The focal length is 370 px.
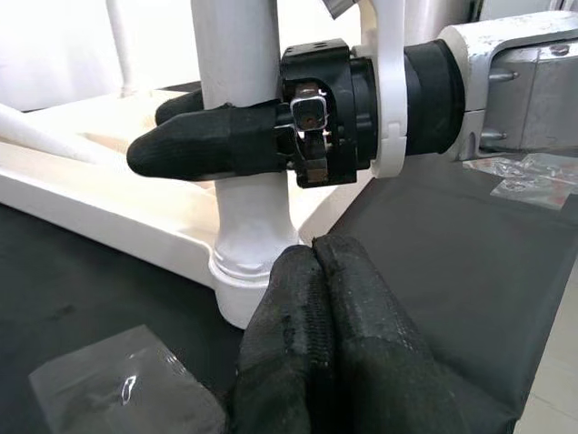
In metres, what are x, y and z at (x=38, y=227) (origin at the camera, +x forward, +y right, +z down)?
(0.317, -0.218, 0.009)

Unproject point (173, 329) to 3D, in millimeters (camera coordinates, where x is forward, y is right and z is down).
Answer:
(216, -69, 67)

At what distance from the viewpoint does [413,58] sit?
0.474ft

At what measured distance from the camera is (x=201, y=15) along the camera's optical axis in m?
0.15

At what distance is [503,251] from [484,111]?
182mm

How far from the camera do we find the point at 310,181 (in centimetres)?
15.4

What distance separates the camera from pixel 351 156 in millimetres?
149

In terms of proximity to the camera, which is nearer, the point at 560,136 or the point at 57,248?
the point at 560,136

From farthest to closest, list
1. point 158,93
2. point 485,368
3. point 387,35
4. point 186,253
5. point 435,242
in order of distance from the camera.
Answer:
point 158,93
point 435,242
point 186,253
point 485,368
point 387,35

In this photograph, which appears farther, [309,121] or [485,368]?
[485,368]

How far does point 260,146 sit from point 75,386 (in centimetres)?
15.3

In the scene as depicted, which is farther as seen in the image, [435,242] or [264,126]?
[435,242]

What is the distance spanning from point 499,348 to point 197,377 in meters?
0.17

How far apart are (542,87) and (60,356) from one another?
26.0 cm

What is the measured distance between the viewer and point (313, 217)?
0.27 m

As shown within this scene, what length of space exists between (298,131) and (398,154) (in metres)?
0.04

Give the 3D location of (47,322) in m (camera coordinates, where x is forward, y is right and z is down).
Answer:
(0.222, -0.146, 0.064)

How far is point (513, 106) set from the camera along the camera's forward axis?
5.59 inches

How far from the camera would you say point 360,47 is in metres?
0.15

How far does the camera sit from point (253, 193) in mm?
180

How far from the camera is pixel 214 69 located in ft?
0.50

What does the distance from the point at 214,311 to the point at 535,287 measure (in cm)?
21.5

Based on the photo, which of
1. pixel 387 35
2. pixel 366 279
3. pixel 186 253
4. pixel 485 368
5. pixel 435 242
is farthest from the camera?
pixel 435 242
